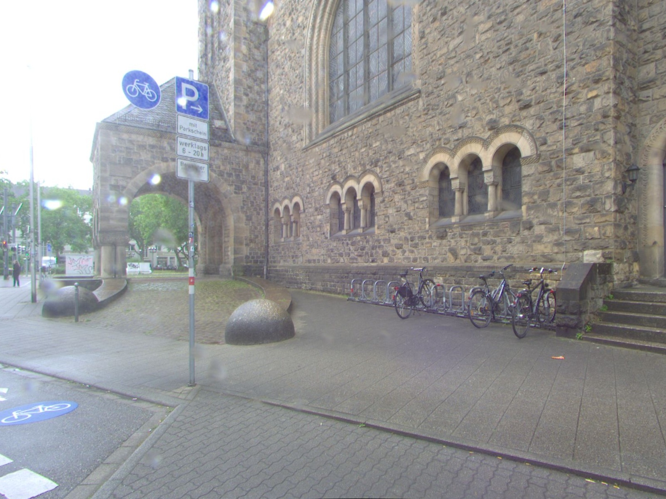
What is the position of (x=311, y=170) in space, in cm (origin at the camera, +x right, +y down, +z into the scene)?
(-84, -312, 1697)

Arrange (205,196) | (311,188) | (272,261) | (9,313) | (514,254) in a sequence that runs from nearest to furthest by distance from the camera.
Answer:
1. (514,254)
2. (9,313)
3. (311,188)
4. (272,261)
5. (205,196)

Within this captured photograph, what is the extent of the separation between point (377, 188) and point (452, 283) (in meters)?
4.25

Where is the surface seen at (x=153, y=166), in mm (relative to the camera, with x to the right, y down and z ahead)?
(-7683, -3425, 18211)

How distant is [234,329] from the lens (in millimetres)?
7490

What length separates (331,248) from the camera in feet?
51.2

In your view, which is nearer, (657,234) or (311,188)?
(657,234)

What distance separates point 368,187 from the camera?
13862 mm

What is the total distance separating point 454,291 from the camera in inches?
395

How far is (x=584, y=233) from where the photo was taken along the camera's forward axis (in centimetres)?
751

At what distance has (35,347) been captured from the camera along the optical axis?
7631 millimetres

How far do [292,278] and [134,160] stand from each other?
26.7 feet

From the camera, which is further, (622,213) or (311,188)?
(311,188)

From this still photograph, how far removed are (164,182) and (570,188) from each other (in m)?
20.2

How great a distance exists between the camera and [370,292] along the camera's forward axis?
13131 mm

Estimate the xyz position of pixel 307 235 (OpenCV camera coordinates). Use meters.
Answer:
(-1.06, -0.56, 17.20)

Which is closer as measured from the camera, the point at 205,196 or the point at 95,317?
the point at 95,317

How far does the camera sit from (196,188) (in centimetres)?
2239

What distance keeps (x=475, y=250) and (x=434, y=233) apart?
1.48 m

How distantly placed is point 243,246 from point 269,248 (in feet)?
4.22

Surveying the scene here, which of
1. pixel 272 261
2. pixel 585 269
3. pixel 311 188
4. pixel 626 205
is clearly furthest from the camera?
pixel 272 261

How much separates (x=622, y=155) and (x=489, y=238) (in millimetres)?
3071

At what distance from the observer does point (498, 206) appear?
9.50m
